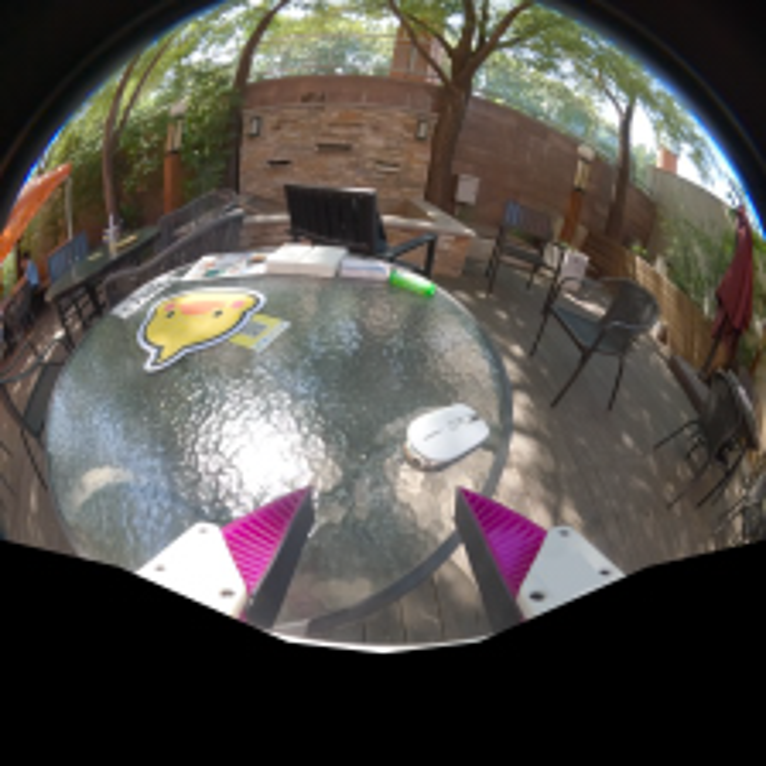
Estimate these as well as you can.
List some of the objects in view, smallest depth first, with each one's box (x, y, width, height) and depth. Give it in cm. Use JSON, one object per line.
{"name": "white computer mouse", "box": [407, 404, 82, 64], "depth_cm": 29.1}
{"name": "yellow cartoon sticker", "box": [137, 287, 130, 86], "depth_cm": 40.0}
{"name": "green highlighter", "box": [390, 270, 44, 28], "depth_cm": 56.7}
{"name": "open book", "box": [267, 243, 82, 34], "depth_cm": 57.2}
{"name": "black metal chair", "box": [103, 212, 140, 96], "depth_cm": 81.5}
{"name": "black metal chair", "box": [284, 185, 154, 92], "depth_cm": 103.2}
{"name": "black metal chair", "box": [530, 277, 130, 133], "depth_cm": 120.4}
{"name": "black metal chair", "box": [157, 188, 82, 65], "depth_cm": 159.5}
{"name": "black metal chair", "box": [486, 202, 75, 92], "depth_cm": 234.6}
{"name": "wall lantern", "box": [414, 116, 17, 24], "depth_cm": 290.5}

